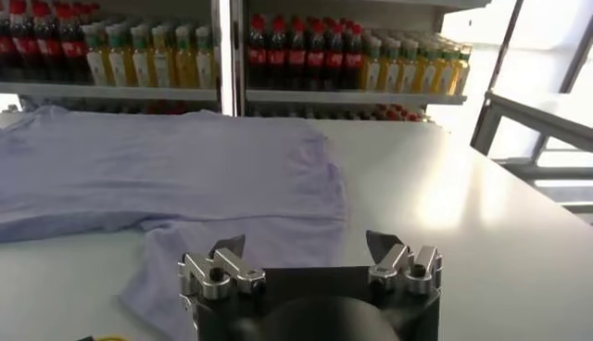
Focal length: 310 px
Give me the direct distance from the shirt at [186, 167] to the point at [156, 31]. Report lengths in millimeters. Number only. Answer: 825
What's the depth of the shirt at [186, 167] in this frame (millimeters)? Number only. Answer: 445
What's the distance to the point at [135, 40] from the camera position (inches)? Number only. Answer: 40.6
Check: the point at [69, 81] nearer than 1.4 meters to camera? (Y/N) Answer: Y
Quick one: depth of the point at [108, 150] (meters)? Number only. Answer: 0.478
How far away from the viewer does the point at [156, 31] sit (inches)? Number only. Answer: 40.8
